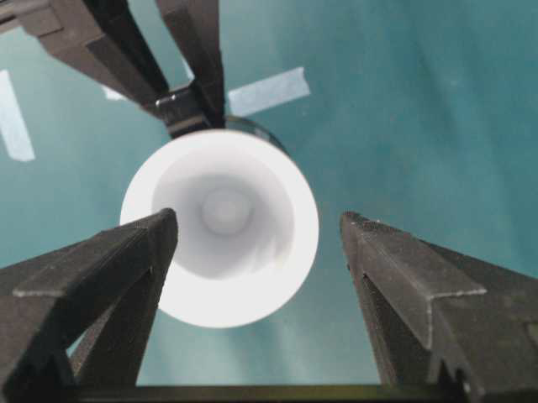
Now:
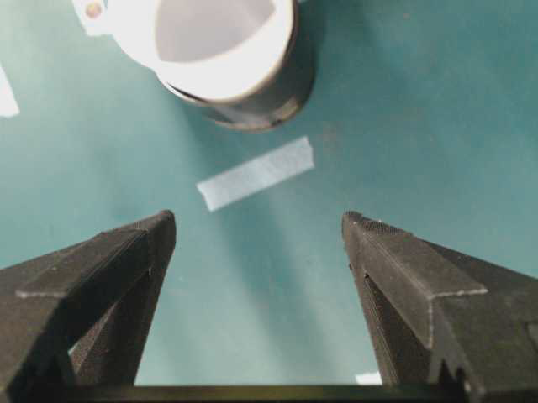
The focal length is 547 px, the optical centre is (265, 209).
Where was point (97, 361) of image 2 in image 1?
on the gripper
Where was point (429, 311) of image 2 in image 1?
on the gripper
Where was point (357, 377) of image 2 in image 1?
out of view
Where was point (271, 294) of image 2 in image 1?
[250, 345]
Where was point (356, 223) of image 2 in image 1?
on the gripper
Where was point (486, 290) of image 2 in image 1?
on the gripper
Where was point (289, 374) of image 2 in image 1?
out of view
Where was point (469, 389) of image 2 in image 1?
on the gripper
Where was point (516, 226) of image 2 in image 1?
hidden
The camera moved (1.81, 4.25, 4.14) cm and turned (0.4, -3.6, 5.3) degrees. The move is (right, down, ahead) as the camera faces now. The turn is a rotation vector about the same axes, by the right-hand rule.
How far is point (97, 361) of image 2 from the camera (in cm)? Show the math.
In image 1: it moves with the camera, so can't triangulate
Depth ~ 11.8 cm
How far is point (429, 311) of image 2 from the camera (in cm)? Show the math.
In image 1: it moves with the camera, so can't triangulate
Depth ~ 9.4 cm
